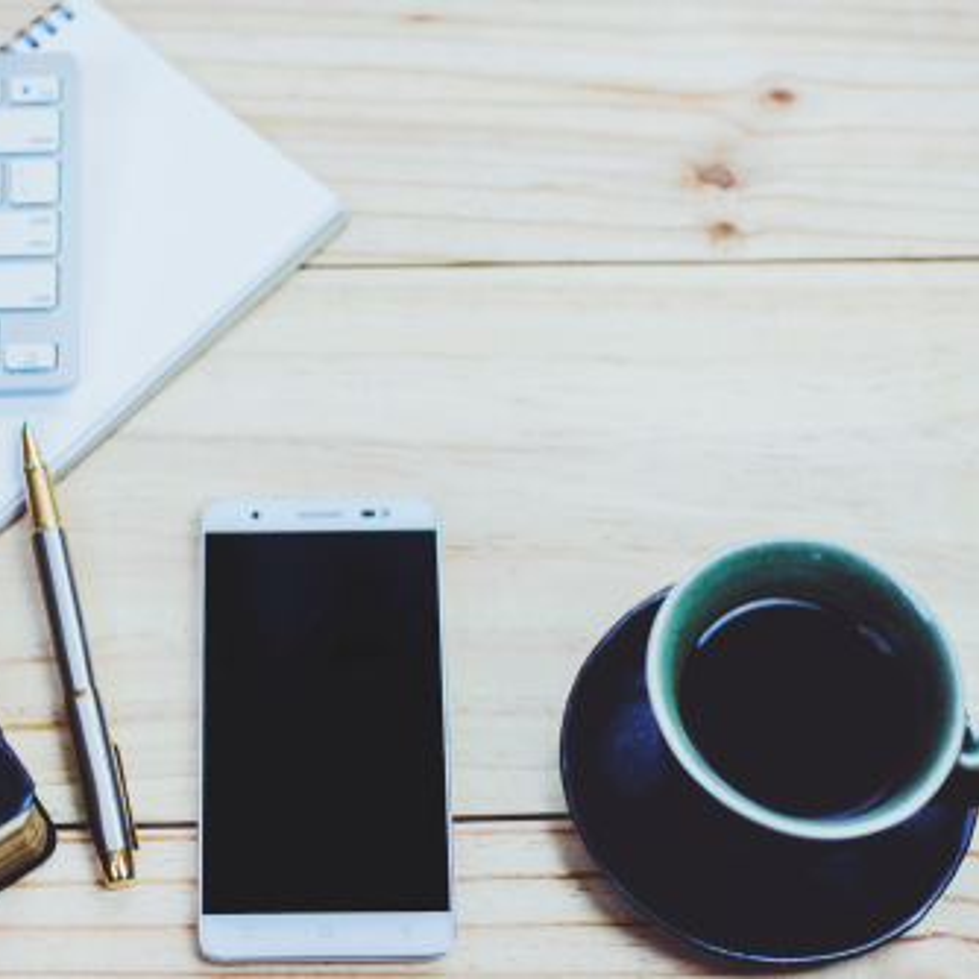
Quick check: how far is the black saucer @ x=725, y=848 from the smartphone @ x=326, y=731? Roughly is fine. They're about 0.13 meters apart.
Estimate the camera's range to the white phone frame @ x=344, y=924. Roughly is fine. Maybe 0.45 meters.
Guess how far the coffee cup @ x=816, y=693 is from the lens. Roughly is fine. Around 0.42 meters.
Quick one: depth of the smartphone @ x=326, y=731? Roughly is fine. Somewhere near 0.46 meters.
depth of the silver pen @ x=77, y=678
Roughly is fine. 0.46 meters or so.
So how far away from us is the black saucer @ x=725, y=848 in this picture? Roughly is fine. Somewhere near 0.43 meters.
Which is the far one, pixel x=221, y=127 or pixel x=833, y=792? Pixel x=221, y=127 is further.
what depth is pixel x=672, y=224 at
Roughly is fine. Estimated at 0.52 meters.
